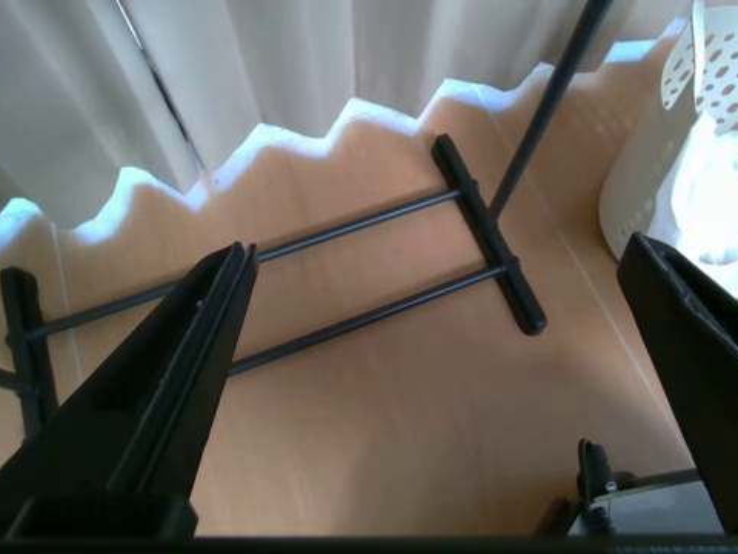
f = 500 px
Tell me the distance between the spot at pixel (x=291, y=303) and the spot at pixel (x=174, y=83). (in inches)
Estimated: 14.5 inches.
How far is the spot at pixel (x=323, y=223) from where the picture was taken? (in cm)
I'd say 91.8 centimeters.
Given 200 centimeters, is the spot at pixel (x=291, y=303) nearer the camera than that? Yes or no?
yes
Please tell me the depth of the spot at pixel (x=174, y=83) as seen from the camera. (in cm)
Close to 69.0 centimeters.
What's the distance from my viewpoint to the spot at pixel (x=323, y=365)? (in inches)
Close to 32.1 inches.
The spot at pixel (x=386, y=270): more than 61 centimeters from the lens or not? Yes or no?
yes
